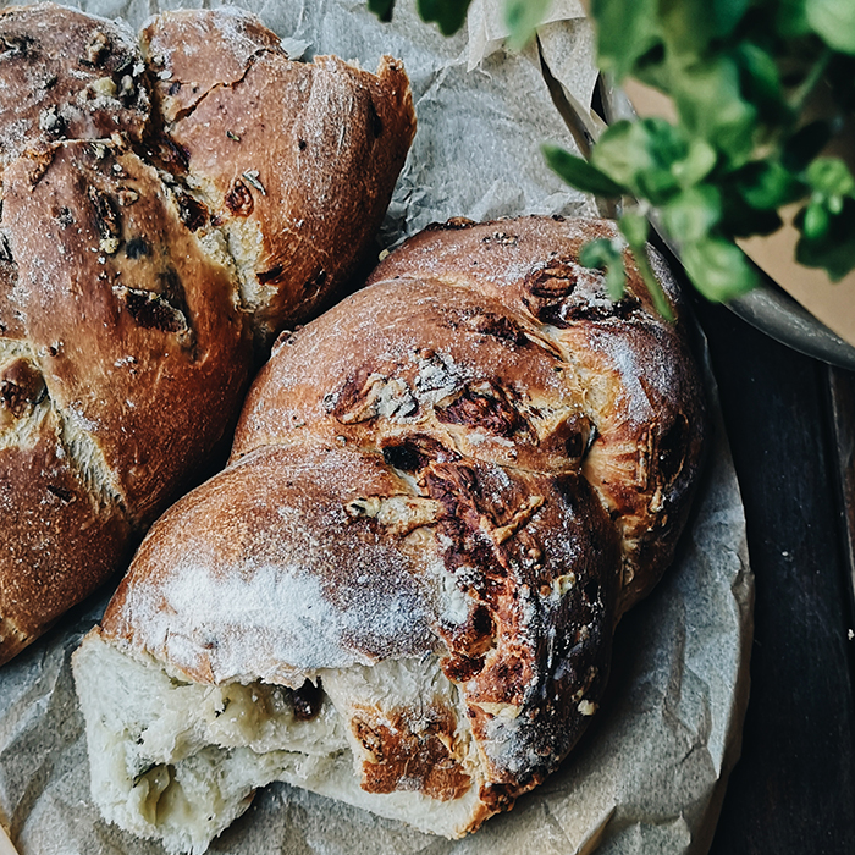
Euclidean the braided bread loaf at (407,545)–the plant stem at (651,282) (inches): 7.8
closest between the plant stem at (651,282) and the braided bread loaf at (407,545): plant stem
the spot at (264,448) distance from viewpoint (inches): 19.9
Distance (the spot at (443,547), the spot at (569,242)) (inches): 5.3
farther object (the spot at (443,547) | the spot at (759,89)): spot at (443,547)
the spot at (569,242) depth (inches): 20.5
